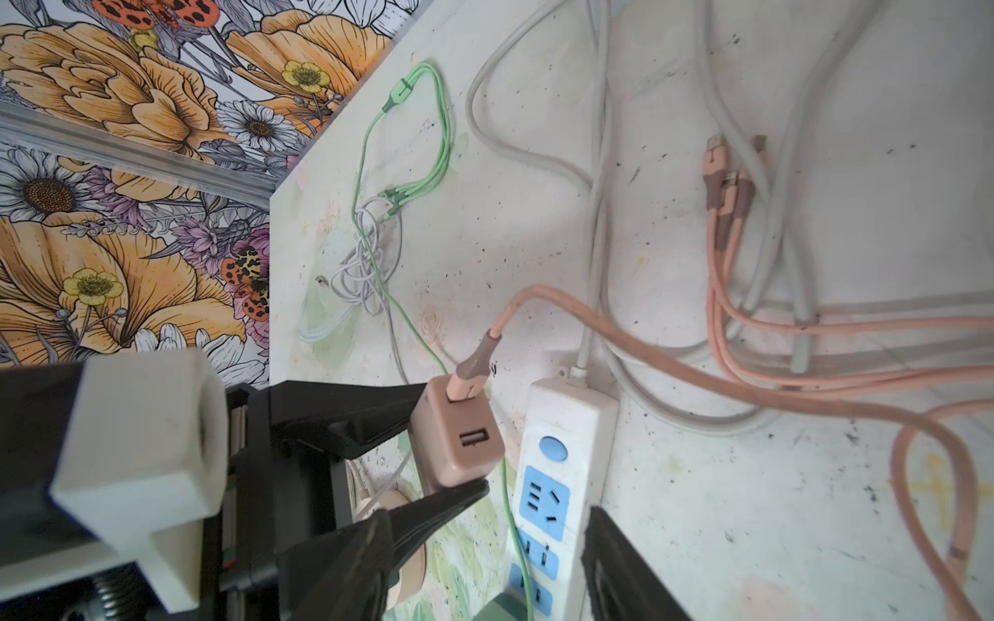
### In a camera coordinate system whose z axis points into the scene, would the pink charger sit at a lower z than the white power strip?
yes

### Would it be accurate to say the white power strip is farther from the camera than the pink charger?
yes

